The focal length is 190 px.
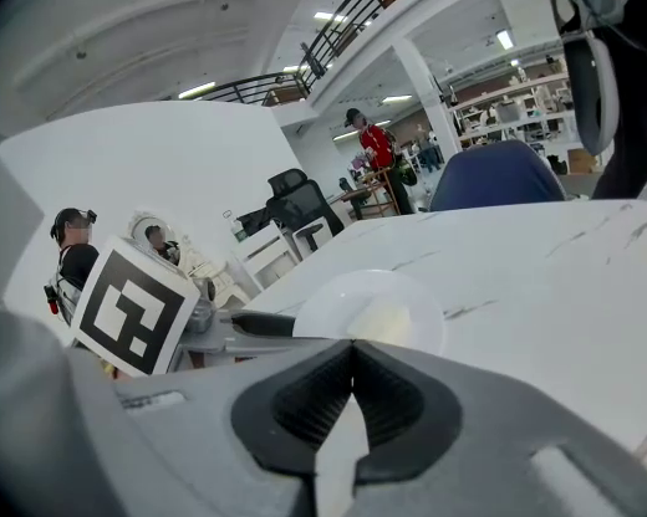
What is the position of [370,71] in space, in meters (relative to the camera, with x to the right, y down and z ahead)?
(0.634, -3.007, 2.131)

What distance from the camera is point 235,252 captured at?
119.6 centimetres

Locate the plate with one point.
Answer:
(371, 305)

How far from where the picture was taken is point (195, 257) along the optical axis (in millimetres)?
1606

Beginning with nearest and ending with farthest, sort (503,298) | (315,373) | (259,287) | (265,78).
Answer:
(315,373) → (503,298) → (259,287) → (265,78)

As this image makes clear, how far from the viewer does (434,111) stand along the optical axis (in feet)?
5.585

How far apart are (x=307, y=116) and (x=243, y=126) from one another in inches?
86.68

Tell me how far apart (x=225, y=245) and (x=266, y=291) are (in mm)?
1467

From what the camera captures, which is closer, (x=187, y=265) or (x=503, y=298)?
(x=503, y=298)

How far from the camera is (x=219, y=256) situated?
5.563 feet

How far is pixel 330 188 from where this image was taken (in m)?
4.436

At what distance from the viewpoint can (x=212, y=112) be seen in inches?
59.53

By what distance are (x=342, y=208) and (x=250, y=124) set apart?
1.353 meters

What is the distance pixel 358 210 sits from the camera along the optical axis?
1448 millimetres

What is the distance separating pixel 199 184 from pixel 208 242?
21.82 inches

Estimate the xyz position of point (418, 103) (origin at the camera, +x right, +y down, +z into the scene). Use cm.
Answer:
(243.8, -419.9, 368.7)

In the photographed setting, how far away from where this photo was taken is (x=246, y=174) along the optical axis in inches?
68.52

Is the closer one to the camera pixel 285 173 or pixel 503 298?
pixel 503 298
